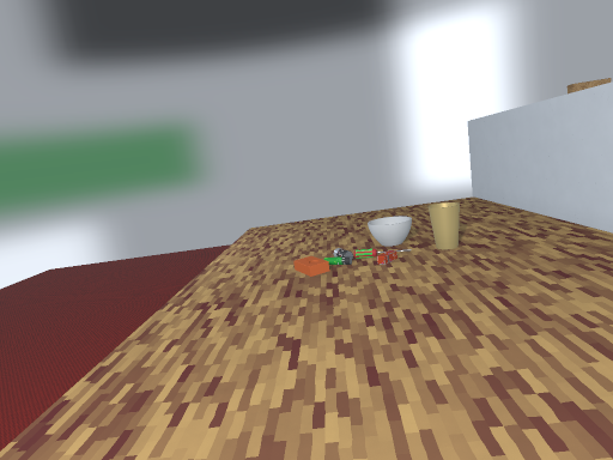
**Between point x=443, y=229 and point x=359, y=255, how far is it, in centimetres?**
20.3 cm.

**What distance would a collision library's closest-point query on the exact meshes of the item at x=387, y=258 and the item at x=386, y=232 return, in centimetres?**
8.9 cm.

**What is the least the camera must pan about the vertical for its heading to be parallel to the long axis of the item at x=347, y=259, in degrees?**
63°.

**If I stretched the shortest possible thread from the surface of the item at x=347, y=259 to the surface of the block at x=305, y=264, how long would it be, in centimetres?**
1.3 cm.

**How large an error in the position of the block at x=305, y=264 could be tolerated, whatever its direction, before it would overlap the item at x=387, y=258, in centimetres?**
11.0 cm.

